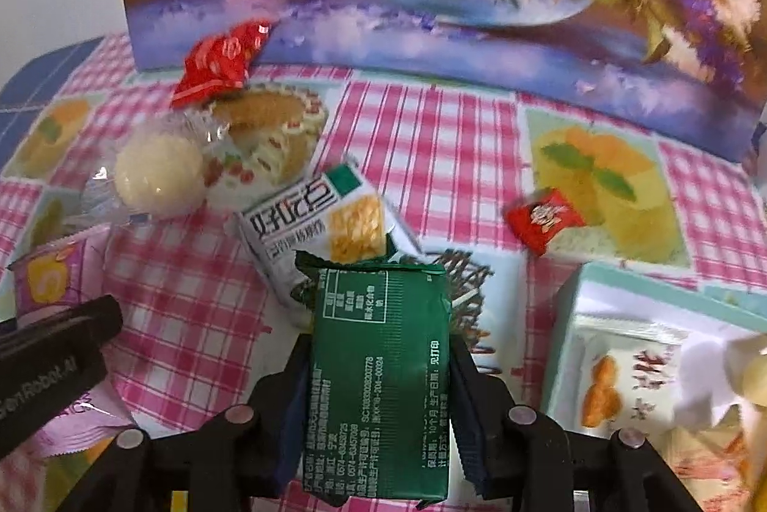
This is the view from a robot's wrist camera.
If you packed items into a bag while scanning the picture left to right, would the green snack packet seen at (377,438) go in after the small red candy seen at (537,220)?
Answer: no
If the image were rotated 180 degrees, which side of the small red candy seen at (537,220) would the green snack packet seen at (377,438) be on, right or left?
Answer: right
